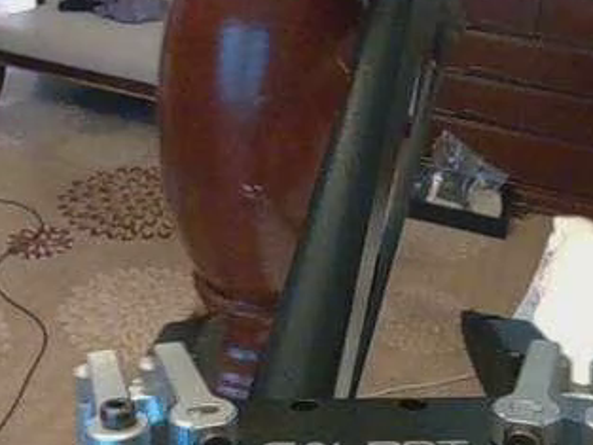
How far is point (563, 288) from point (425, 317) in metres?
0.995

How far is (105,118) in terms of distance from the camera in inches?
132.95

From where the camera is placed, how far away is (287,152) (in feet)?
0.808

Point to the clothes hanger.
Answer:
(357,192)

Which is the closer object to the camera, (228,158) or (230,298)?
(228,158)

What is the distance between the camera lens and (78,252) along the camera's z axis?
2395 millimetres

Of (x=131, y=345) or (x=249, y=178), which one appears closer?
(x=249, y=178)

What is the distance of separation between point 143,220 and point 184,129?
240.8 cm

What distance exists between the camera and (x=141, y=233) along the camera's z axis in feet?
8.311

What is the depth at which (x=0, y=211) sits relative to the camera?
257.6cm

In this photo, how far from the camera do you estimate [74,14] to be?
342.1 cm

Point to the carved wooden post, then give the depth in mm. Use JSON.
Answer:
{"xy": [262, 40], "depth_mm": 236}

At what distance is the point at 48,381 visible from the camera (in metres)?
1.877

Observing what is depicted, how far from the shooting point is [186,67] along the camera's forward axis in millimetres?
247

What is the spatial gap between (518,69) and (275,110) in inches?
104.71

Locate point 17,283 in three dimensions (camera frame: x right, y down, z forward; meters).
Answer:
(-0.818, 0.175, 2.223)

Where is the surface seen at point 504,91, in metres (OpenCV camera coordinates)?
(0.782, -0.492, 2.766)

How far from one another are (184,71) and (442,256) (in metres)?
2.389

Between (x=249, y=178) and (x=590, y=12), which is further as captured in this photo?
(x=590, y=12)
